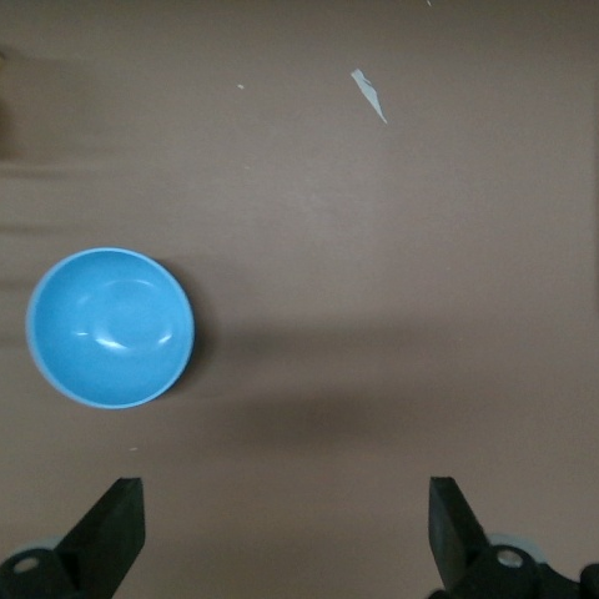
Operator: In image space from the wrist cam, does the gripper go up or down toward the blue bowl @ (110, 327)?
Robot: up
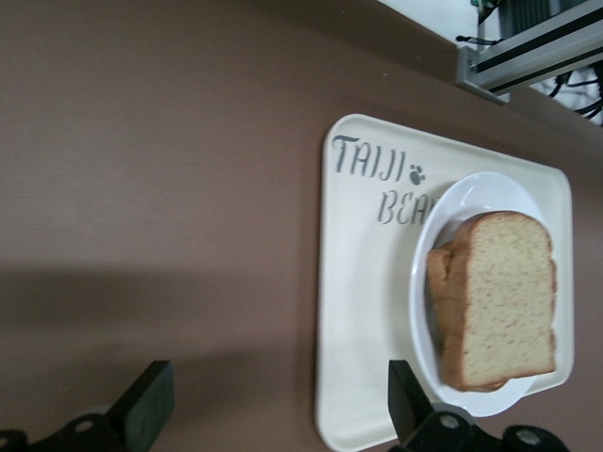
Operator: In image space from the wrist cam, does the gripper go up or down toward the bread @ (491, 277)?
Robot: up
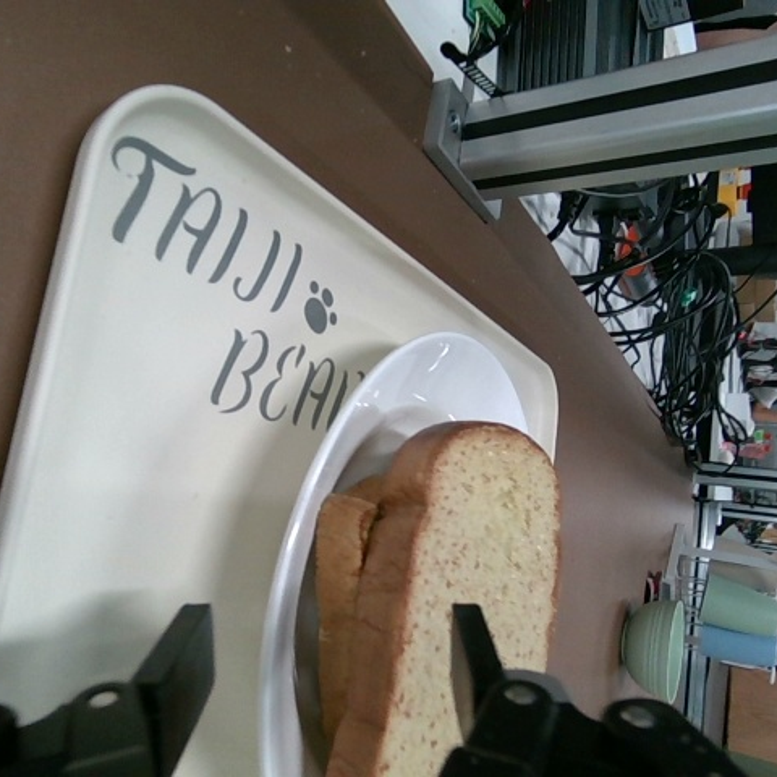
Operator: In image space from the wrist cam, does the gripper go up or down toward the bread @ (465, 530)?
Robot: up
